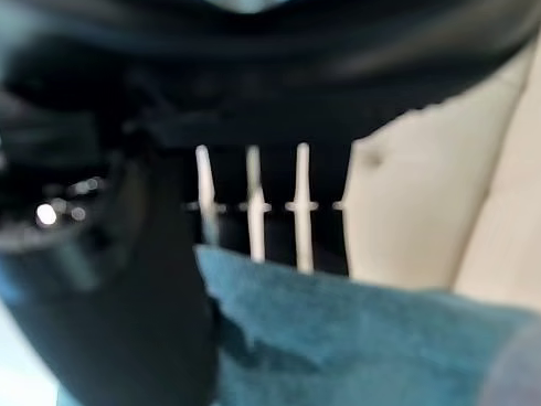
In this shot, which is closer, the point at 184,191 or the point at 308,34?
the point at 308,34

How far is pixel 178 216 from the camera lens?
7.6cm

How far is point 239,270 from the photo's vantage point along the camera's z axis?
0.358 ft

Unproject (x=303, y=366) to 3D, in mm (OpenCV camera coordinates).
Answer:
(9, 46, 92)

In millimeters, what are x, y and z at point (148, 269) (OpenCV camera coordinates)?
(-26, 14, 70)

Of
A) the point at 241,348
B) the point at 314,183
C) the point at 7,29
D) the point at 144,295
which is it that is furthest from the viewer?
the point at 314,183

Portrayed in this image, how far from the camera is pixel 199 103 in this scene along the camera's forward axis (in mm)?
58

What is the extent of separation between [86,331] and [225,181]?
73 millimetres

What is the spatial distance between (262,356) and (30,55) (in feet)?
0.28

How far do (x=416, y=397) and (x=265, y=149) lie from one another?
8.6 centimetres

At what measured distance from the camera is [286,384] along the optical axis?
9.0 centimetres

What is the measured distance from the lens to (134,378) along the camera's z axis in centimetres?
7.4

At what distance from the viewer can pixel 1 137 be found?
0.193ft

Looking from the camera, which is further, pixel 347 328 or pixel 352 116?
pixel 347 328

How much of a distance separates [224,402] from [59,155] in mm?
75

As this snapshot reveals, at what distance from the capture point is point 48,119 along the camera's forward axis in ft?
0.19

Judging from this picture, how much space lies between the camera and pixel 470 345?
0.302 feet

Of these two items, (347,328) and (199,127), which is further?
(347,328)

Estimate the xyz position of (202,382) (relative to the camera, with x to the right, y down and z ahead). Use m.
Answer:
(-0.018, 0.047, 0.087)

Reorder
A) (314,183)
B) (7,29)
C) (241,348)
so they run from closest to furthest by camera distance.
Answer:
(7,29), (241,348), (314,183)

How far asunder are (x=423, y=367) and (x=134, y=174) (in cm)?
8.9

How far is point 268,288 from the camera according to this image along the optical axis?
10.5 centimetres

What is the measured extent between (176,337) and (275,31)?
0.07 meters
